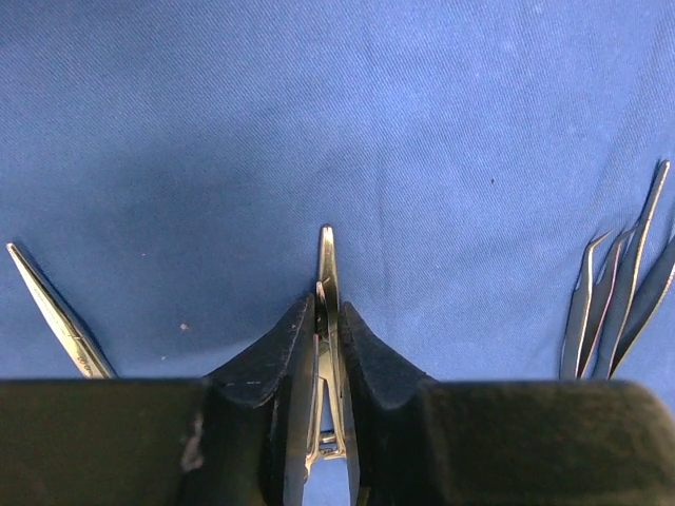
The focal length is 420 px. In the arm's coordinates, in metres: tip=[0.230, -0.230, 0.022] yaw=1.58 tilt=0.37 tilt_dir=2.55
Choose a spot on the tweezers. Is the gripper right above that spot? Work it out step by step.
Tweezers: pixel (610, 313)
Spot straight below the gripper: (324, 308)
Error right in the picture ≈ 0.126 m
Error up in the picture ≈ -0.021 m
Picture right, in the arm's axes = (cos(yaw), sin(yaw)) = (cos(1.58), sin(1.58)) = (-0.009, 1.000)
Picture up, in the arm's axes = (-sin(yaw), cos(yaw)) = (-1.000, -0.009)
Move = error right * picture right + error up * picture up = 0.126 * (-0.009, 1.000) + (-0.021) * (-1.000, -0.009) = (0.020, 0.126) m
New position = tip + move = (0.230, -0.230) + (0.020, 0.126) = (0.250, -0.104) m
Distance to move = sqrt(0.020^2 + 0.126^2) = 0.128 m
Lined up (within 0.02 m)? 0.128 >= 0.02, so no
